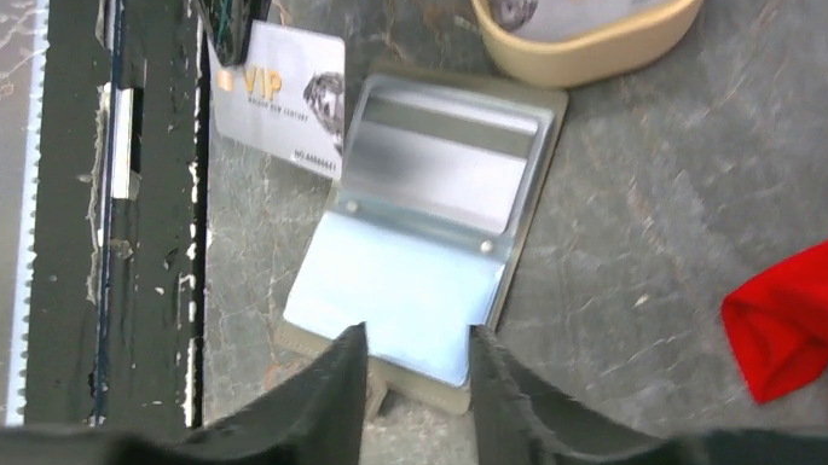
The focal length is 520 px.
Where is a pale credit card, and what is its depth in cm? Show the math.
Position in the image: (277, 96)
Edges: (275, 155), (277, 26)
Apparent size = √((277 − 275)² + (155 − 26)²) = 129 px
Real size ≈ 5.1 cm
Distance from the camera = focal length × real size ÷ apparent size = 520 × 5.1 ÷ 129 = 20.6 cm
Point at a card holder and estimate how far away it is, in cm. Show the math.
Position in the image: (409, 265)
Edges: (371, 373), (472, 77)
Apparent size = √((472 − 371)² + (373 − 77)²) = 313 px
Real size ≈ 15.4 cm
Distance from the camera = focal length × real size ÷ apparent size = 520 × 15.4 ÷ 313 = 25.6 cm
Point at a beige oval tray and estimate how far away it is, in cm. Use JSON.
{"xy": [577, 62], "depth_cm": 22.0}
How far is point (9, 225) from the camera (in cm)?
32.5
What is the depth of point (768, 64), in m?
0.230
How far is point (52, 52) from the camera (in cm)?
33.5
